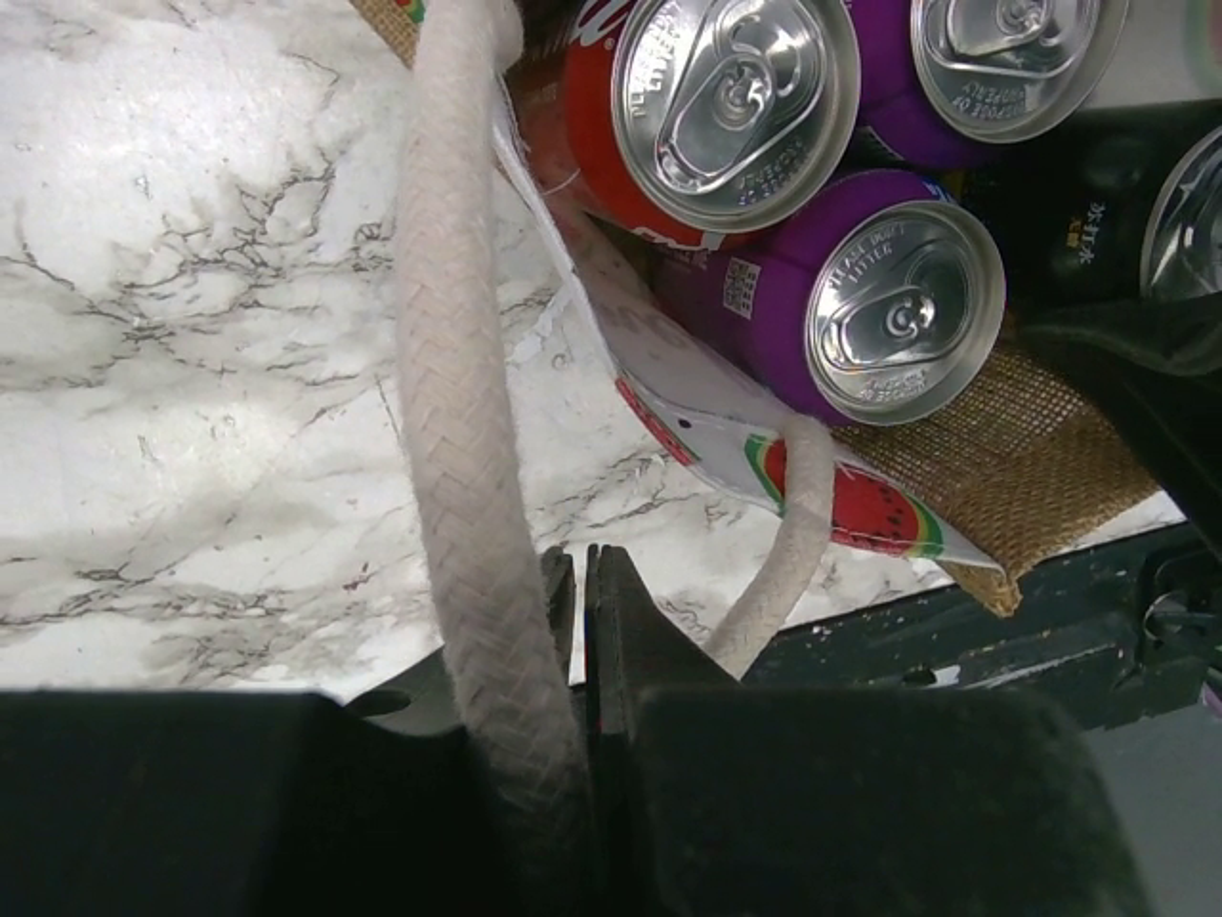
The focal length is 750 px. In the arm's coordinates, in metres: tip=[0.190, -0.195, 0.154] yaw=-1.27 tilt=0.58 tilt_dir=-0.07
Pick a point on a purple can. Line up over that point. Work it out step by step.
Purple can: pixel (863, 310)
Going straight down, the gripper lands at: (507, 393)
Offset right in the picture ≈ 0.072 m
Offset up in the picture ≈ 0.044 m
Picture right, in the arm's axes = (cos(yaw), sin(yaw)) = (cos(-1.27), sin(-1.27)) = (0.296, -0.955)
Picture up, in the arm's axes = (-sin(yaw), cos(yaw)) = (0.955, 0.296)
Move = offset right × picture right + offset up × picture up = 0.072 × (0.296, -0.955) + 0.044 × (0.955, 0.296) = (0.063, -0.056) m
Target = tip + move = (0.190, -0.195) + (0.063, -0.056) = (0.253, -0.251) m
Distance to move = √(0.063² + (-0.056)²) = 0.084 m
Lined up before moving (within 0.02 m)? 0.084 ≥ 0.02, so no
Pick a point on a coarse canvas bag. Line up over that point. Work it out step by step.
Coarse canvas bag: pixel (982, 488)
Going straight down, the gripper lands at: (507, 393)
Offset right in the picture ≈ 0.100 m
Offset up in the picture ≈ 0.002 m
Picture right, in the arm's axes = (cos(yaw), sin(yaw)) = (cos(-1.27), sin(-1.27)) = (0.296, -0.955)
Picture up, in the arm's axes = (-sin(yaw), cos(yaw)) = (0.955, 0.296)
Move = offset right × picture right + offset up × picture up = 0.100 × (0.296, -0.955) + 0.002 × (0.955, 0.296) = (0.032, -0.095) m
Target = tip + move = (0.190, -0.195) + (0.032, -0.095) = (0.222, -0.290) m
Distance to move = √(0.032² + (-0.095)²) = 0.100 m
Lined up before moving (within 0.02 m)? 0.100 ≥ 0.02, so no
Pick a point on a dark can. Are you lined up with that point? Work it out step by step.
Dark can: pixel (1104, 211)
Going straight down, the gripper lands at: (507, 393)
Offset right in the picture ≈ 0.118 m
Offset up in the picture ≈ 0.066 m
Picture right, in the arm's axes = (cos(yaw), sin(yaw)) = (cos(-1.27), sin(-1.27)) = (0.296, -0.955)
Picture up, in the arm's axes = (-sin(yaw), cos(yaw)) = (0.955, 0.296)
Move = offset right × picture right + offset up × picture up = 0.118 × (0.296, -0.955) + 0.066 × (0.955, 0.296) = (0.098, -0.093) m
Target = tip + move = (0.190, -0.195) + (0.098, -0.093) = (0.288, -0.288) m
Distance to move = √(0.098² + (-0.093)²) = 0.135 m
Lined up (within 0.02 m)? 0.135 ≥ 0.02, so no
